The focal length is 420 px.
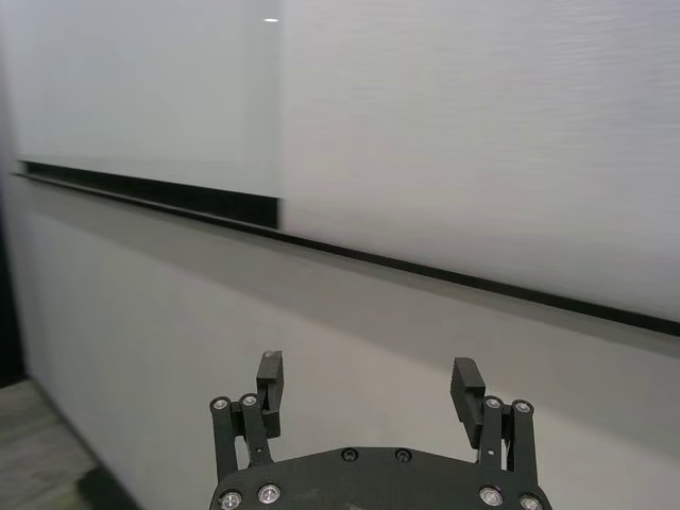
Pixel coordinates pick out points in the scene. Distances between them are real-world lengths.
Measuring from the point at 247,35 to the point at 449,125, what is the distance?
0.311 meters

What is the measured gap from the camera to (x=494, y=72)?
389 millimetres

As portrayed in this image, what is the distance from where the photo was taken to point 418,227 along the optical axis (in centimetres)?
45.1

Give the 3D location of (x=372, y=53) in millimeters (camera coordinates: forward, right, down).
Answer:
(429, 33, -210)

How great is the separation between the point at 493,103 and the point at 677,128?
5.84 inches

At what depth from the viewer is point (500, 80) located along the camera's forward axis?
0.388 m

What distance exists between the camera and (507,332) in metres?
0.459

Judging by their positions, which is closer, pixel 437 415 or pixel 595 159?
pixel 595 159

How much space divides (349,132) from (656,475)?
482 millimetres

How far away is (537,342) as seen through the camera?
0.449 metres

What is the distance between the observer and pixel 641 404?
16.59 inches

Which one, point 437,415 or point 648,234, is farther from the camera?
point 437,415

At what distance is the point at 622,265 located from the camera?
38.3 centimetres

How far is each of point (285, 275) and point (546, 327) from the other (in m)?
0.320

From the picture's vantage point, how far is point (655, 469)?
42.9 cm

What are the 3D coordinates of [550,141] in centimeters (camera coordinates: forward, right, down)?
(38.3, 19.4, -10.6)

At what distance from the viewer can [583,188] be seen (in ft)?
1.249

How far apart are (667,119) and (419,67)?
8.61 inches

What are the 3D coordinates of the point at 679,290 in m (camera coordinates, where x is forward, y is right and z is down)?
(0.370, 0.303, 0.030)

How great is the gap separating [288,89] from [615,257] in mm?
379
